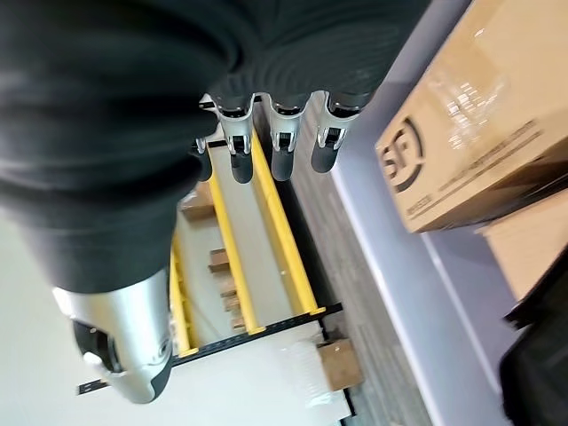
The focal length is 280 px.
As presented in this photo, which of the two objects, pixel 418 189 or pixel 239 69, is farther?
pixel 418 189

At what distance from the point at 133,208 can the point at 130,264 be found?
0.01m

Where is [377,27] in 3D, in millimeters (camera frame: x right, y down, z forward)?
(24, -44, 62)

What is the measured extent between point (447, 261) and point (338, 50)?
39.1 centimetres

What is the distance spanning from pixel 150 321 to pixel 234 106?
0.10 metres

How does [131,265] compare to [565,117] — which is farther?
[565,117]

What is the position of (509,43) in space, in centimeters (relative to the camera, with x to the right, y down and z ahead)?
(18.8, -14.4, 21.8)

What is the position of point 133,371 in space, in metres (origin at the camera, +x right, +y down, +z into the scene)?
(-0.038, 0.040, 0.077)

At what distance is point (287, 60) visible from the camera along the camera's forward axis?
0.07m

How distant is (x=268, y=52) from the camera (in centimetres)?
6.3

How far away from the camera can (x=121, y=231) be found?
5.7cm

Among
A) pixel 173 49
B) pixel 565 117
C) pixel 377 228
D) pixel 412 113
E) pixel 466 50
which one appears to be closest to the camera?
pixel 173 49

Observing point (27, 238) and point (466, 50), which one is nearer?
point (27, 238)

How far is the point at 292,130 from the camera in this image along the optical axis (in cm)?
14.6

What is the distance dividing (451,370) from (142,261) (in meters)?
0.42

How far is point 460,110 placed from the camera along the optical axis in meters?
0.26

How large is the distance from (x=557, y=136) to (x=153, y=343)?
0.29 m

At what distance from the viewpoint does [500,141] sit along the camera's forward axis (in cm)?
23.7

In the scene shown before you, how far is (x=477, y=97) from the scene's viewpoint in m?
0.25

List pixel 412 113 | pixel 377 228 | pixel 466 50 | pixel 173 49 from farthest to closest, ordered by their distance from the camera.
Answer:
1. pixel 377 228
2. pixel 412 113
3. pixel 466 50
4. pixel 173 49

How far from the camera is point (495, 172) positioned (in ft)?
0.81

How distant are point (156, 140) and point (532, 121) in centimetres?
28.2

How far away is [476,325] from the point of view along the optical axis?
1.178 feet
